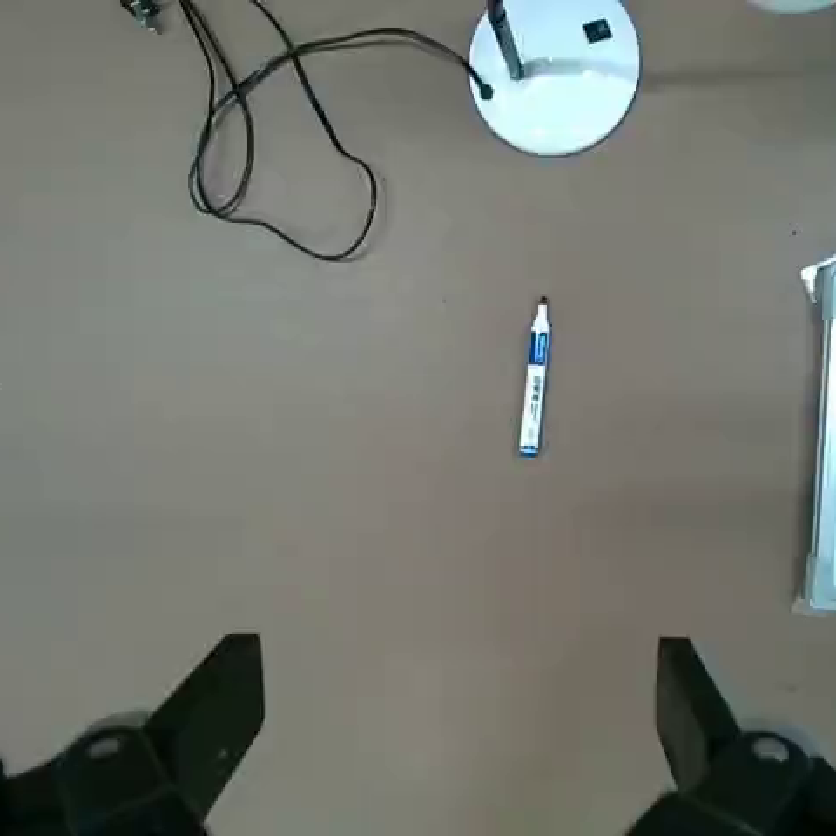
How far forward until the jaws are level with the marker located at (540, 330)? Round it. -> 43 cm.
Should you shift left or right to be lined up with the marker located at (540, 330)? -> Right.
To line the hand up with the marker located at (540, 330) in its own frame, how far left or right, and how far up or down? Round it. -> 4 cm right, then 8 cm up.
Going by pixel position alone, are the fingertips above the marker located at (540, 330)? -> No.
